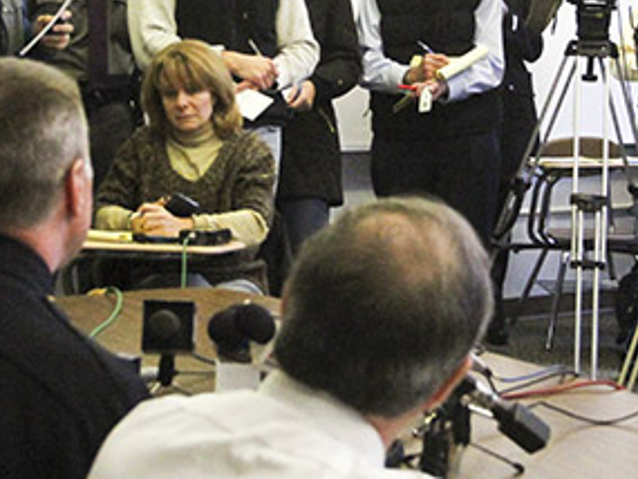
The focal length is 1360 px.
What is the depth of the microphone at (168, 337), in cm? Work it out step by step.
Edge pixels: (169, 299), (166, 386)
Real size across the line of sight: about 13.3 cm
Size in pixels = sqrt((169 - 166)^2 + (386 - 299)^2) = 87 px
Distance = focal length * real size / size in pixels = 1360 * 13.3 / 87 = 207.9 cm
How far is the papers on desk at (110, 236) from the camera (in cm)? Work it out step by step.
Edge pixels: (87, 235), (132, 237)
Real size across the line of sight: about 11.0 cm
Size in pixels = sqrt((132 - 87)^2 + (237 - 235)^2) = 45 px
Distance = focal length * real size / size in pixels = 1360 * 11.0 / 45 = 332.4 cm
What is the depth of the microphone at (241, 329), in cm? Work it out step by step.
Edge pixels: (206, 331), (276, 331)
Real size across the line of sight: about 9.9 cm
Size in pixels = 276 - 206 = 70 px
Distance = focal length * real size / size in pixels = 1360 * 9.9 / 70 = 192.3 cm
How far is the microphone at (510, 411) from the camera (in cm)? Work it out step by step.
Edge pixels: (465, 378), (545, 446)
Real size across the line of sight: about 13.4 cm
Size in pixels = sqrt((545 - 465)^2 + (446 - 378)^2) = 105 px
Distance = focal length * real size / size in pixels = 1360 * 13.4 / 105 = 173.6 cm
